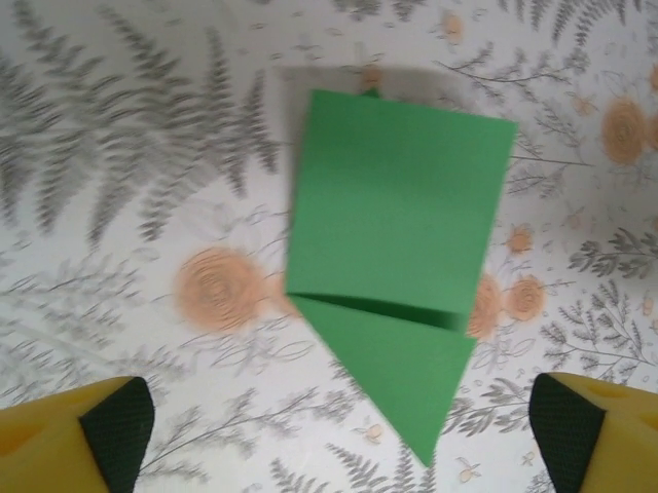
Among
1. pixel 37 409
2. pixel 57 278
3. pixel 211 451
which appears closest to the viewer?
pixel 37 409

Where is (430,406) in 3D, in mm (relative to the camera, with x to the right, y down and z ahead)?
(52, 85, 213)

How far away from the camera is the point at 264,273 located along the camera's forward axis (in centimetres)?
19.6

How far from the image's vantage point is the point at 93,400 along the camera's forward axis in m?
0.078

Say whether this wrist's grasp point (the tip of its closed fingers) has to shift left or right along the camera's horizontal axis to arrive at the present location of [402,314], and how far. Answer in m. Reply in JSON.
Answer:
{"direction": "right", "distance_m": 0.034}

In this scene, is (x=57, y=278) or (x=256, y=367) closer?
(x=57, y=278)

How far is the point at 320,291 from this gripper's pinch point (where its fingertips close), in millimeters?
111

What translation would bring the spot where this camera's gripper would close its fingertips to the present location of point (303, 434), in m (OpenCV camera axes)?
(-0.017, 0.063, 0.113)

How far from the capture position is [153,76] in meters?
0.175

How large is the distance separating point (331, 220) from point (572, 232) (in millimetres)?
175

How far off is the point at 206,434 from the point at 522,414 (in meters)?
0.198

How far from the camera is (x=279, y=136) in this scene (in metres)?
0.196

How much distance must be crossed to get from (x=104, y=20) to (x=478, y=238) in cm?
19.5

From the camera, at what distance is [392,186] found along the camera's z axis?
194 mm

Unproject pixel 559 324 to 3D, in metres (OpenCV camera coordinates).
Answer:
(0.152, 0.052, 0.266)

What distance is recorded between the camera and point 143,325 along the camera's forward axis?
17.8cm

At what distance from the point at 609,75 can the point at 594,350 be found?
7.53 inches

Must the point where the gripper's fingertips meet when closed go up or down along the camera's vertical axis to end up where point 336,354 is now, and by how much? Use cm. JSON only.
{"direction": "down", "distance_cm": 2.2}

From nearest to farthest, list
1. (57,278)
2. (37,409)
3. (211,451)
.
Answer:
(37,409) < (57,278) < (211,451)

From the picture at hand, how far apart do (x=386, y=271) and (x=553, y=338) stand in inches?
5.67

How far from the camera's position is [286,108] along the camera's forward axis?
19.6cm

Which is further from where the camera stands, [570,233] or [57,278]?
[570,233]

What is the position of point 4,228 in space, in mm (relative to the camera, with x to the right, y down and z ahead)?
(-132, -7, 159)

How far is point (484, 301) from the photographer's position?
0.244 meters

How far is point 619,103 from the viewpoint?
277 mm

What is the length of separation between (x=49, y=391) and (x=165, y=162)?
4.28 inches
